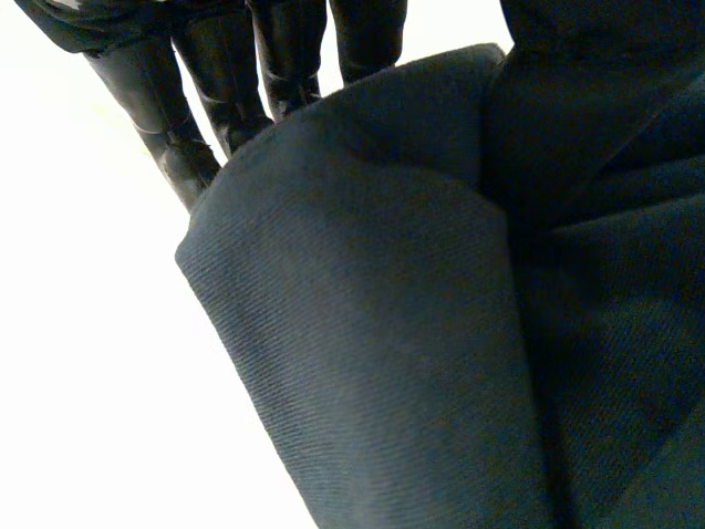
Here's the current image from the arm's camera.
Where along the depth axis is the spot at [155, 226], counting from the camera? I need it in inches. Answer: 19.1 inches
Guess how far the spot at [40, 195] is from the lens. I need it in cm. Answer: 45.0 centimeters
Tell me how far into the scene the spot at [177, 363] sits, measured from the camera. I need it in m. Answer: 0.458 meters
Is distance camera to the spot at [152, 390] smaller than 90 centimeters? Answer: yep
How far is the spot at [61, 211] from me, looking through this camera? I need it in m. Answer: 0.453 meters
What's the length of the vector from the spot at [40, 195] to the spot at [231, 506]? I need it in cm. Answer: 37.9 centimeters
